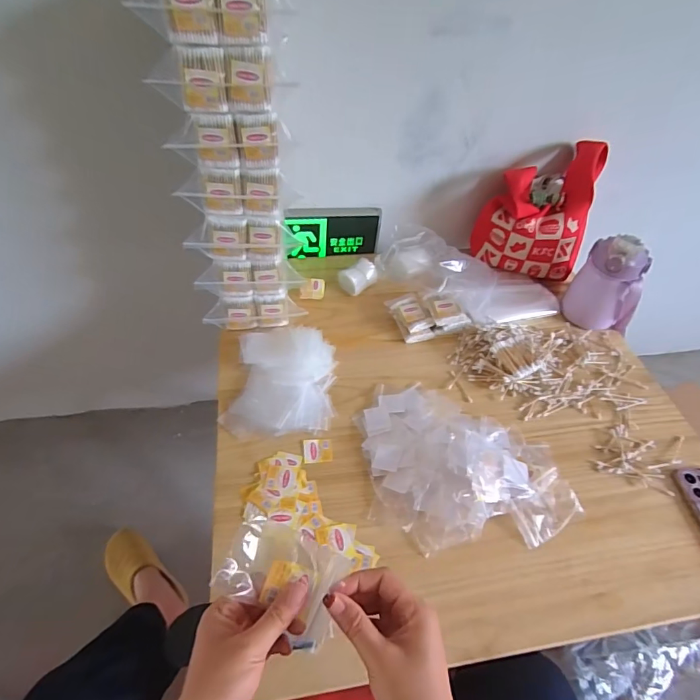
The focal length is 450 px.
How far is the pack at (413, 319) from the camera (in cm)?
86.1
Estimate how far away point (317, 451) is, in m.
0.681
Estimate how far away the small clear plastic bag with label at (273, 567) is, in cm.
37.0
